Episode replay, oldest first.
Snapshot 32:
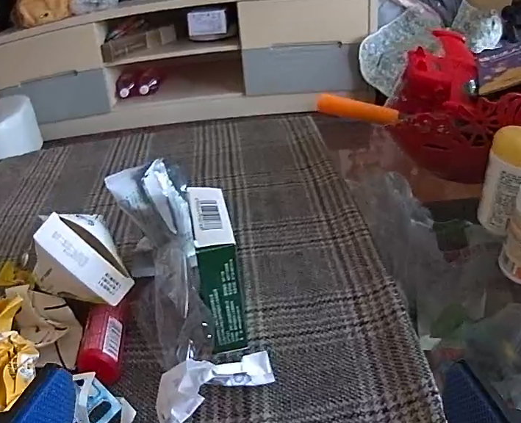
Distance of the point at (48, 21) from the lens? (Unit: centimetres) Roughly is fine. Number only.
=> 142
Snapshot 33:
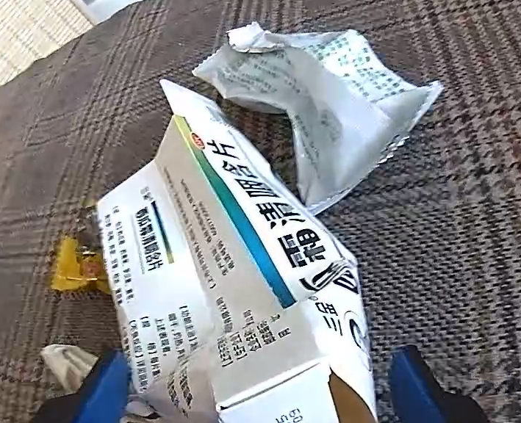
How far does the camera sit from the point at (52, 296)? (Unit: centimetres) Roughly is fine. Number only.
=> 23
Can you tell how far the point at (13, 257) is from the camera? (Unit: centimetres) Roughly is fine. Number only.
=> 27
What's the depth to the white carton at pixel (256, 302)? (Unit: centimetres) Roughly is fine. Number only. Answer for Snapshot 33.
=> 11
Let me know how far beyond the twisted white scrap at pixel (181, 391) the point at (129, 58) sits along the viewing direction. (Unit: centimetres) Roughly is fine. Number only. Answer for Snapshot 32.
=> 131
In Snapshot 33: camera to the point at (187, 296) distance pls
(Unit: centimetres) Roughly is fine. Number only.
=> 13
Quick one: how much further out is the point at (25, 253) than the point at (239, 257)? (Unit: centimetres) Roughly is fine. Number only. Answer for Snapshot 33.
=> 14
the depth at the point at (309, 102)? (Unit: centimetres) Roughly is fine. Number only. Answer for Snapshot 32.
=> 164
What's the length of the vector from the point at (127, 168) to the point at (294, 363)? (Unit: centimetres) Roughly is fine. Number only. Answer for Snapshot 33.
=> 19
